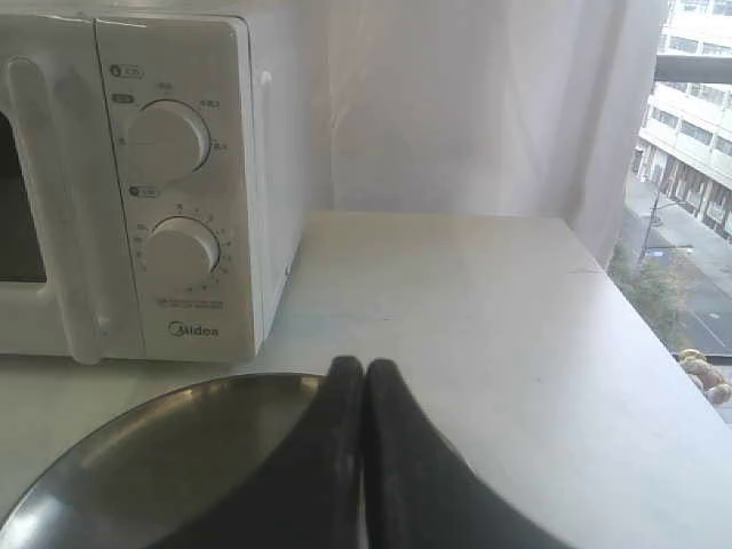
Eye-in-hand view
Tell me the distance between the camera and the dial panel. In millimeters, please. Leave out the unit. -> 341
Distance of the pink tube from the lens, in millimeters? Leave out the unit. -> Not found.
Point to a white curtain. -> [458, 103]
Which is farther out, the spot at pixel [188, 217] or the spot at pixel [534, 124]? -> spot at pixel [534, 124]
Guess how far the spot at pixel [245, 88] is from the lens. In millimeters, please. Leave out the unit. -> 334
